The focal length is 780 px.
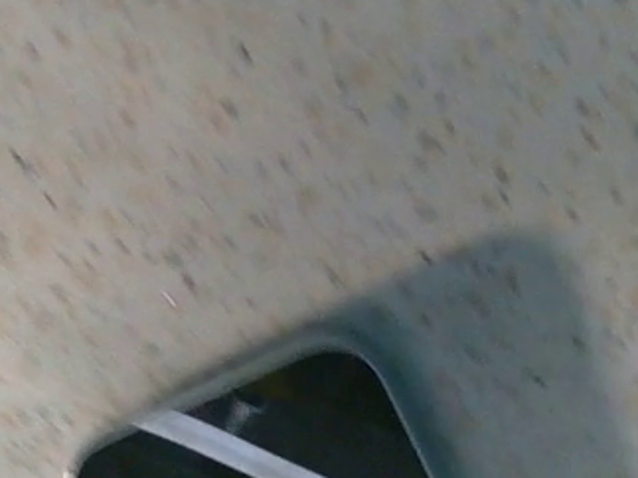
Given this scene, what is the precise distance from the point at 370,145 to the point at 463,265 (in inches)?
1.13

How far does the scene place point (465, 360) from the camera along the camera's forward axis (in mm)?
150

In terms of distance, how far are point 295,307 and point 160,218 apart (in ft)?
0.11

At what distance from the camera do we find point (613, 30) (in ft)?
0.46

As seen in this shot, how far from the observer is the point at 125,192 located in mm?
156

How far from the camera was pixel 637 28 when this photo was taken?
0.14 metres

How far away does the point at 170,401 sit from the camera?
16.0cm

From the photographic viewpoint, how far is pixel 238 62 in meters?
0.15

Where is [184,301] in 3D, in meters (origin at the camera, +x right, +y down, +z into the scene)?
(-0.028, 0.013, 0.157)

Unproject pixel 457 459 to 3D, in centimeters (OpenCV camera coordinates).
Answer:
(2.7, 4.4, 15.3)

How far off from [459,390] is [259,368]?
39 millimetres

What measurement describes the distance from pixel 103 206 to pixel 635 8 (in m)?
0.10

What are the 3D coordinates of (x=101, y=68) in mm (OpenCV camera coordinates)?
(-43, -34, 153)

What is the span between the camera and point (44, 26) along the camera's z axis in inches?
6.05

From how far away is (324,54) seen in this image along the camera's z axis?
0.482 feet

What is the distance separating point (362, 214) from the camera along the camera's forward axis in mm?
150

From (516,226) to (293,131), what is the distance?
4.5cm

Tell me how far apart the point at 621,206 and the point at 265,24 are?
73mm
